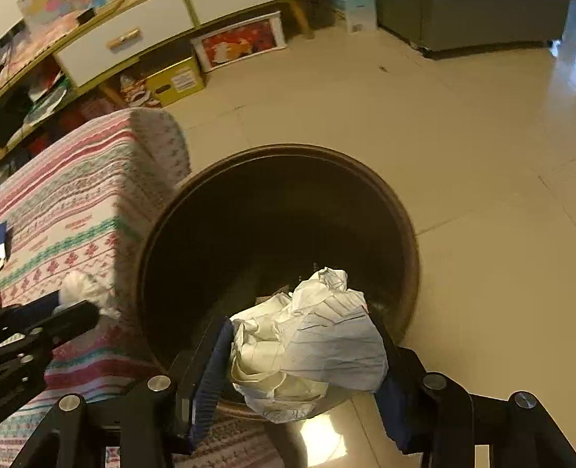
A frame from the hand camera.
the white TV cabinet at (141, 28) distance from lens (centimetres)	79.4
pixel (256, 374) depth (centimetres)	10.8
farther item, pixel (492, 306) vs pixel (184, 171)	pixel (184, 171)
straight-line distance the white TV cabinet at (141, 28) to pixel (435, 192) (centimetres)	99.2
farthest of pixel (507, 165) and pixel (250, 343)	pixel (507, 165)
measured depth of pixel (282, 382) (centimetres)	10.9
